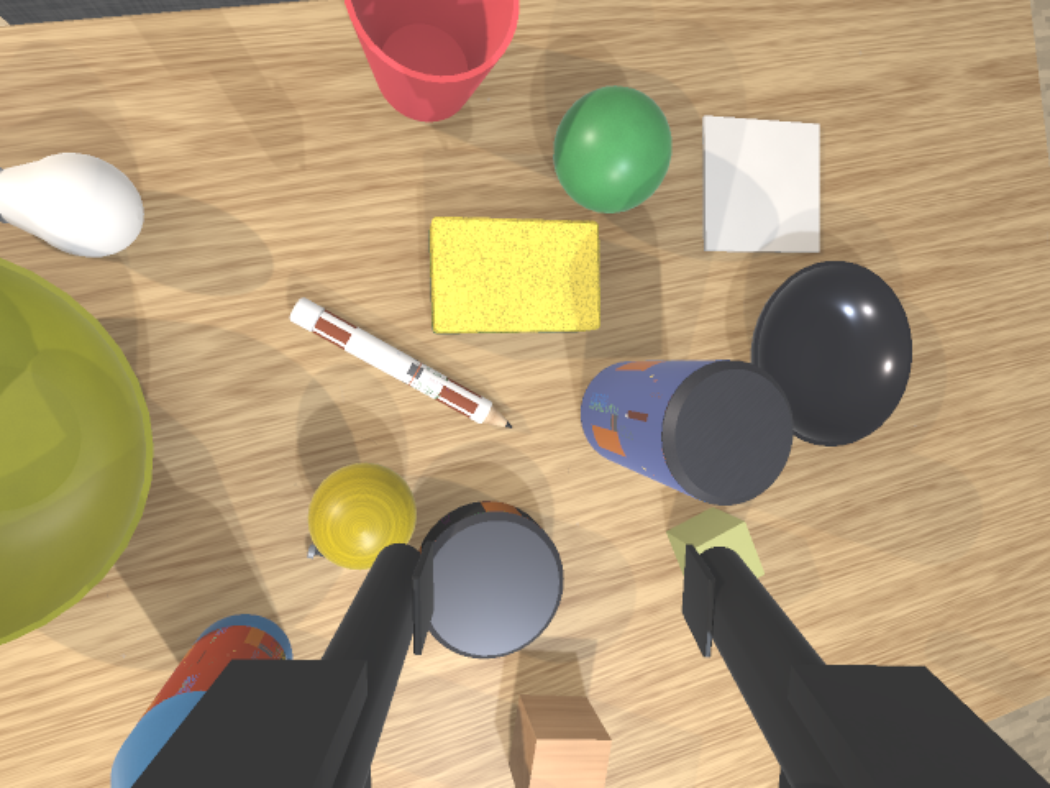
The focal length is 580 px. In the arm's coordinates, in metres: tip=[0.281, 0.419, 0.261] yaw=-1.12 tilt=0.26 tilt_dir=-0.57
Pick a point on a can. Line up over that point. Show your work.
Can: at (493, 580)
Where the gripper would land: (467, 460)
Error right in the image ~ 0.011 m
Error up in the image ~ -0.063 m
Image right, in the arm's axes = (cos(yaw), sin(yaw)) = (cos(-1.12), sin(-1.12)) = (0.436, -0.900)
Image up, in the arm's axes = (-sin(yaw), cos(yaw)) = (0.900, 0.436)
Move = error right * image right + error up * image up = 0.011 * (0.436, -0.900) + (-0.063) * (0.900, 0.436) = (-0.052, -0.037) m
New position = tip + move = (0.281, 0.419) + (-0.052, -0.037) = (0.229, 0.382) m
Distance to move = sqrt((-0.052)**2 + (-0.037)**2) = 0.064 m
Lined up before moving (within 0.02 m)? 0.064 >= 0.02, so no
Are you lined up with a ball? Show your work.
Ball: at (361, 514)
Where the gripper would land: (467, 460)
Error right in the image ~ -0.059 m
Error up in the image ~ -0.017 m
Image right, in the arm's axes = (cos(yaw), sin(yaw)) = (cos(-1.12), sin(-1.12)) = (0.436, -0.900)
Image up, in the arm's axes = (-sin(yaw), cos(yaw)) = (0.900, 0.436)
Move = error right * image right + error up * image up = -0.059 * (0.436, -0.900) + (-0.017) * (0.900, 0.436) = (-0.041, 0.046) m
New position = tip + move = (0.281, 0.419) + (-0.041, 0.046) = (0.240, 0.465) m
Distance to move = sqrt((-0.041)**2 + 0.046**2) = 0.062 m
Lined up (within 0.02 m)? 0.062 >= 0.02, so no
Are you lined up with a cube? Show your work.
Cube: at (716, 534)
Where the gripper would land: (467, 460)
Error right in the image ~ 0.149 m
Error up in the image ~ -0.043 m
Image right, in the arm's axes = (cos(yaw), sin(yaw)) = (cos(-1.12), sin(-1.12)) = (0.436, -0.900)
Image up, in the arm's axes = (-sin(yaw), cos(yaw)) = (0.900, 0.436)
Move = error right * image right + error up * image up = 0.149 * (0.436, -0.900) + (-0.043) * (0.900, 0.436) = (0.026, -0.153) m
New position = tip + move = (0.281, 0.419) + (0.026, -0.153) = (0.307, 0.266) m
Distance to move = sqrt(0.026**2 + (-0.153)**2) = 0.155 m
Lined up (within 0.02 m)? 0.155 >= 0.02, so no
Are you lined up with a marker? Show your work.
Marker: at (396, 363)
Where the gripper would land: (467, 460)
Error right in the image ~ -0.043 m
Error up in the image ~ 0.058 m
Image right, in the arm's axes = (cos(yaw), sin(yaw)) = (cos(-1.12), sin(-1.12)) = (0.436, -0.900)
Image up, in the arm's axes = (-sin(yaw), cos(yaw)) = (0.900, 0.436)
Move = error right * image right + error up * image up = -0.043 * (0.436, -0.900) + 0.058 * (0.900, 0.436) = (0.033, 0.064) m
New position = tip + move = (0.281, 0.419) + (0.033, 0.064) = (0.314, 0.483) m
Distance to move = sqrt(0.033**2 + 0.064**2) = 0.072 m
Lined up (within 0.02 m)? 0.072 >= 0.02, so no
